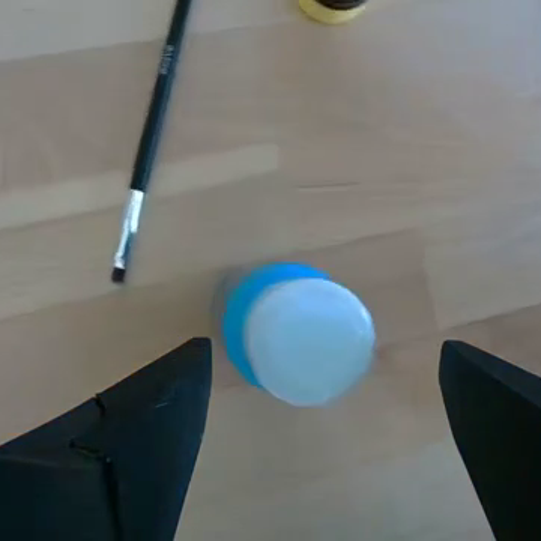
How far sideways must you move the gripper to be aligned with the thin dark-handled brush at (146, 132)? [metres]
Left 0.062 metres.

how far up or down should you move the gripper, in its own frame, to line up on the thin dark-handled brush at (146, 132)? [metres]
Up 0.043 metres.

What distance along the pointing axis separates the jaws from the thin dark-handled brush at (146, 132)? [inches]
About 3.8 inches.

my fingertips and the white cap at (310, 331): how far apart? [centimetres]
About 1.2 centimetres.

